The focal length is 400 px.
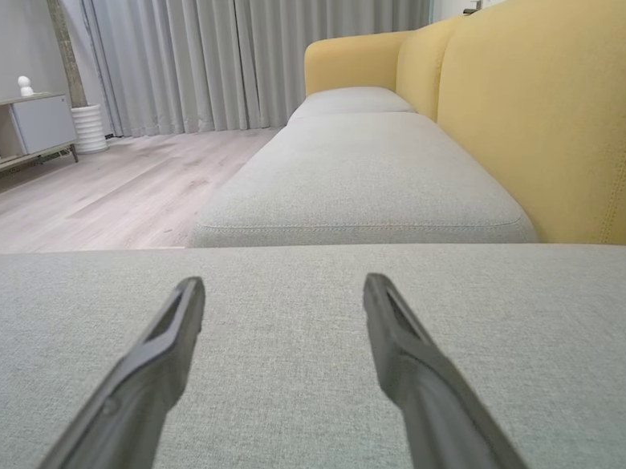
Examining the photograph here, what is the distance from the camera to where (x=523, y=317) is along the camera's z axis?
0.302m

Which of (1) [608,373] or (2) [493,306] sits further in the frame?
(2) [493,306]

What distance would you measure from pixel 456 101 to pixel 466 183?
26.79 inches

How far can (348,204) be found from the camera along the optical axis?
64.0cm

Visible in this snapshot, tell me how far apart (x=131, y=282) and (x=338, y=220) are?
33.2 cm

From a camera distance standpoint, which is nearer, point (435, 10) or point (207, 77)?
point (435, 10)

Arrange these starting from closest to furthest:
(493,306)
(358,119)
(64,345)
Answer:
(64,345) < (493,306) < (358,119)

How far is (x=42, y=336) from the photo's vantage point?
0.960 feet

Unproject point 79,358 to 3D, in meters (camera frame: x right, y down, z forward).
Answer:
(-0.168, 0.089, 0.265)

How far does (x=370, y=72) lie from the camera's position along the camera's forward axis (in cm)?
267.4

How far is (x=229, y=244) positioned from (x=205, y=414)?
42.1 cm

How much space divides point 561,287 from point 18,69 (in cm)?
349.6

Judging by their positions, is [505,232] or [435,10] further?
[435,10]

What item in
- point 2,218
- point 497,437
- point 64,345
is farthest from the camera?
point 2,218

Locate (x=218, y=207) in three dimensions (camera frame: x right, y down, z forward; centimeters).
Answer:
(-16.4, -4.7, 67.7)

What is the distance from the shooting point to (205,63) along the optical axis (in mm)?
3548

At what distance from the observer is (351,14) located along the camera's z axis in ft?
10.998

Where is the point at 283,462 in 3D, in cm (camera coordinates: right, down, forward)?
(-1.5, 11.6, 19.3)

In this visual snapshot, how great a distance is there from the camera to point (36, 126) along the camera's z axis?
242.9 cm

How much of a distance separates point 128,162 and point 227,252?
2.637 m

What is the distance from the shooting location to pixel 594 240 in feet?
1.897

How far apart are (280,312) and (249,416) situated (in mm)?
101

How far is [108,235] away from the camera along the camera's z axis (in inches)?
58.73
